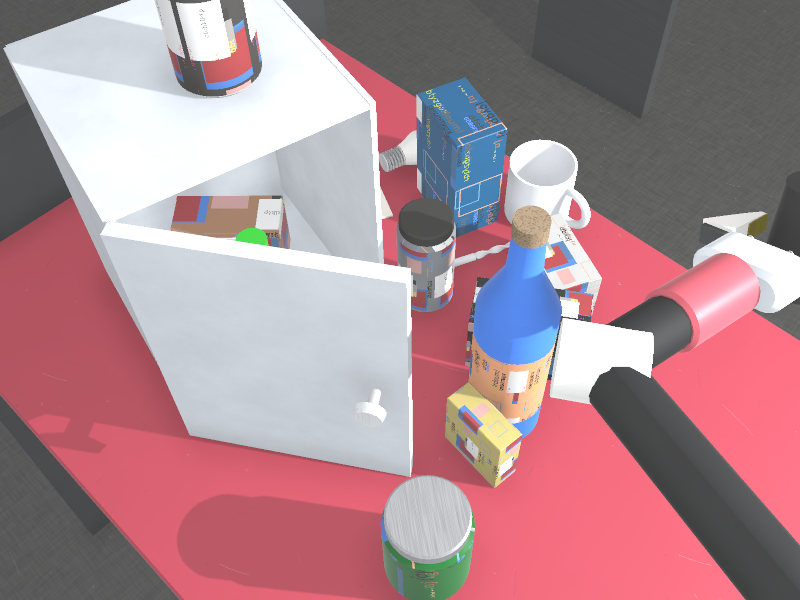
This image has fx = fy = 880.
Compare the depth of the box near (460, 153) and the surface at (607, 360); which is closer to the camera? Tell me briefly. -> The surface at (607, 360) is closest.
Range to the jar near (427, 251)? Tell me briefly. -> Roughly 91.2 cm.
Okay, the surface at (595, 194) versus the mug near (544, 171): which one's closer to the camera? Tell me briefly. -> Closer: the mug near (544, 171)
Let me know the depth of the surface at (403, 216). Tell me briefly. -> Looks like 91.5 cm.
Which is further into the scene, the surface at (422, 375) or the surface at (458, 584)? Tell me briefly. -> I'd go with the surface at (422, 375).
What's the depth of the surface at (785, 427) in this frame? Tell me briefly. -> 91.0 cm.
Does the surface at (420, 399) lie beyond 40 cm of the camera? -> Yes.
